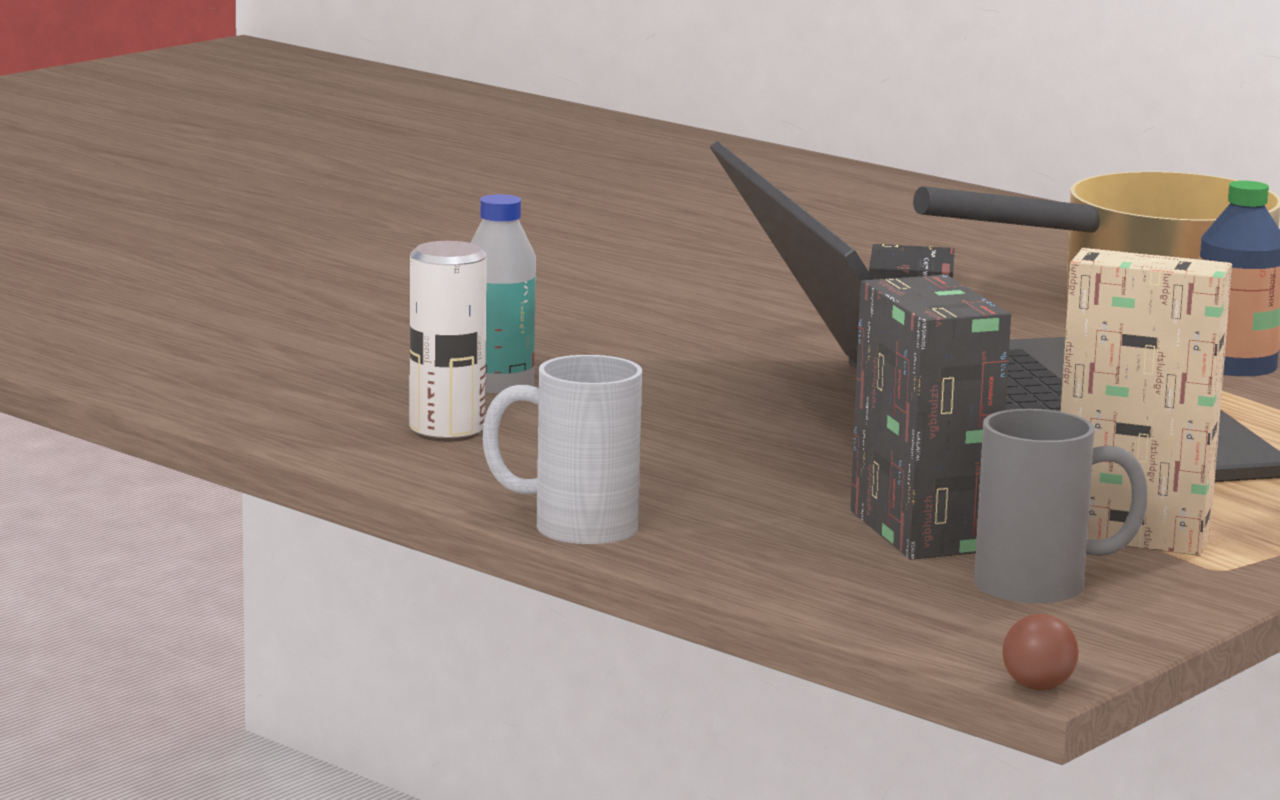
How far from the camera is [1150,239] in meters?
2.57

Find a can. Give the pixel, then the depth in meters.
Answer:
(447, 340), 2.250 meters

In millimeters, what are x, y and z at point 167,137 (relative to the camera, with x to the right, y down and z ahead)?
(-464, -258, 3182)

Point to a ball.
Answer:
(1040,651)

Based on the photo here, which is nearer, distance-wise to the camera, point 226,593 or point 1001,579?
point 1001,579

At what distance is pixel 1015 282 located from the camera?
273.0cm

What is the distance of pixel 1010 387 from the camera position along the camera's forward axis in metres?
2.39

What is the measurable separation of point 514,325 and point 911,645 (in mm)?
558

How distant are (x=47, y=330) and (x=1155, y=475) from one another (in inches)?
35.90

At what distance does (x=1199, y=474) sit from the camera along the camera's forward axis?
207.0 centimetres

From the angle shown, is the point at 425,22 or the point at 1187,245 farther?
the point at 425,22

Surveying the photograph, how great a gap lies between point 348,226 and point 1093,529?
96.6 centimetres

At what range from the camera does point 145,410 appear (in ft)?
7.64

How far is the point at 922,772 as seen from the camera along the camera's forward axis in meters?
3.27

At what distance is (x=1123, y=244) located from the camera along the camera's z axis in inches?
101.52

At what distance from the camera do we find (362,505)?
7.121ft

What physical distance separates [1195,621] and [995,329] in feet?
0.73

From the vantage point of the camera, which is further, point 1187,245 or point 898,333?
point 1187,245

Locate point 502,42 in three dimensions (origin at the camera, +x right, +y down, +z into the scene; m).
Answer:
(-0.146, -0.379, 3.438)
